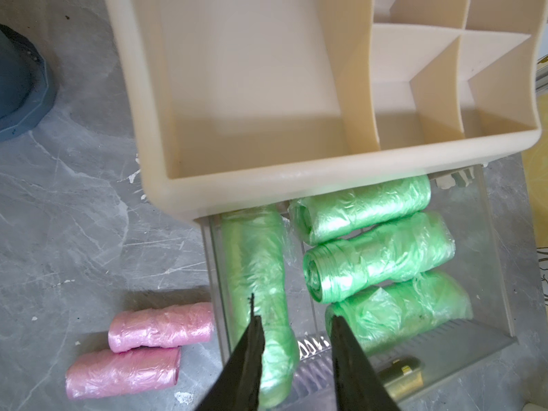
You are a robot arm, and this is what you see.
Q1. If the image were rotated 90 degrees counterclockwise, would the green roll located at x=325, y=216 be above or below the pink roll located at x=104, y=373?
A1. Above

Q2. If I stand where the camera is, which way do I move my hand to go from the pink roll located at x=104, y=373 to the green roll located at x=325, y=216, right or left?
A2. Right

